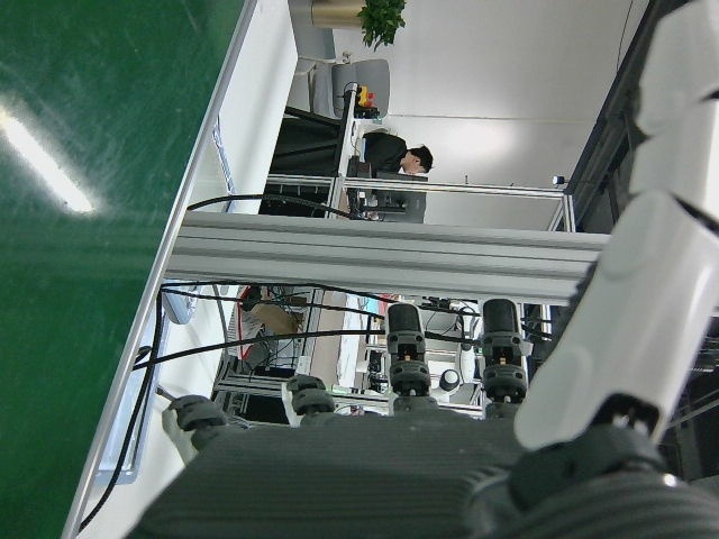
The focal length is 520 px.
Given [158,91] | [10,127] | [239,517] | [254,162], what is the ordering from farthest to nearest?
[254,162], [158,91], [10,127], [239,517]

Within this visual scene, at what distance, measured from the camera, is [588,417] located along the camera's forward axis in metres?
0.08

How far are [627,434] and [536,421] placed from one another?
14mm

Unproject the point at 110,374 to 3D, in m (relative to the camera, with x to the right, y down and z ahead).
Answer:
(-0.130, 0.053, 0.270)

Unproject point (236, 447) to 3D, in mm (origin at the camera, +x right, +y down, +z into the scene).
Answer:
(-23, 33, 97)

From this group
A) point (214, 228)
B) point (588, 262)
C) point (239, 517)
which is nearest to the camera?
point (239, 517)

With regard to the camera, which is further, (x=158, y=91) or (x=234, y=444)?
(x=158, y=91)

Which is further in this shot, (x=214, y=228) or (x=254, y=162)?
(x=254, y=162)

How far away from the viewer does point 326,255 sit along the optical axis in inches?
18.37

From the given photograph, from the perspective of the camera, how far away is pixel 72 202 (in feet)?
0.74

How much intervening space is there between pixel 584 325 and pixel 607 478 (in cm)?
2.5

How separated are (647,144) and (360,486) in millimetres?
84

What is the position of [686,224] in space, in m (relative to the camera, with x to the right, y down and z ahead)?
(0.054, -0.008, 0.086)

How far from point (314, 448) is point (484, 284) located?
14.55 inches

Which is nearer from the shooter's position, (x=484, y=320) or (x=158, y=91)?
(x=484, y=320)

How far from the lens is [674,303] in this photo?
8.1 cm

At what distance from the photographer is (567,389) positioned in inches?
3.35

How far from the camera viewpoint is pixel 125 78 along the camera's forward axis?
0.26 metres

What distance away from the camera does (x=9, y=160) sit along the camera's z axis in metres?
0.19

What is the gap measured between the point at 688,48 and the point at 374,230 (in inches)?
14.25

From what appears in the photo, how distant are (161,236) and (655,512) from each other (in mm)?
298

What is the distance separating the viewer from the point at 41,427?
21.8 cm

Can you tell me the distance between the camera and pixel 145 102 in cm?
28.2
